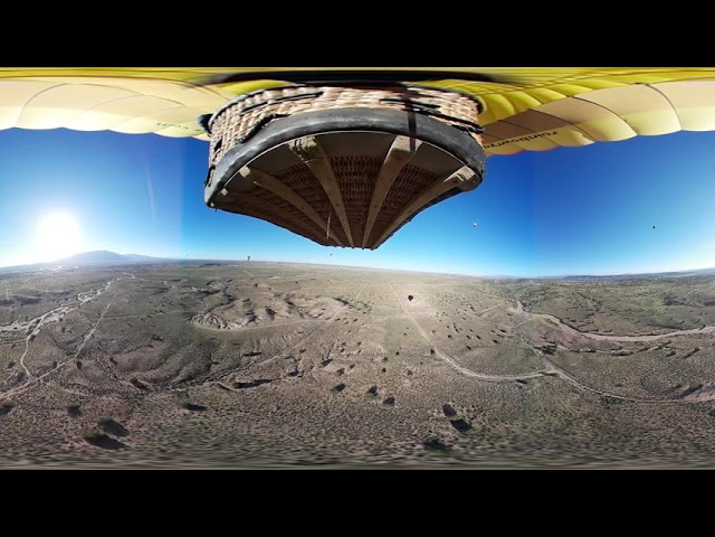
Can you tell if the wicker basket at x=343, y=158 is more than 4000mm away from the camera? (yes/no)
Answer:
No.
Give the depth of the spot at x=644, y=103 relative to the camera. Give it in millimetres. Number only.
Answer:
2821
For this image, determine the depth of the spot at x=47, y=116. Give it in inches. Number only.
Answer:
111.6
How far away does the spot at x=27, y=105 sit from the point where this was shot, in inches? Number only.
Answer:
107.8
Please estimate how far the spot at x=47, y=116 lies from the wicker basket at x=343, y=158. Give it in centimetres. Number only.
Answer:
206.6
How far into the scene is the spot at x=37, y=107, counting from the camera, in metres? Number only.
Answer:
2.759
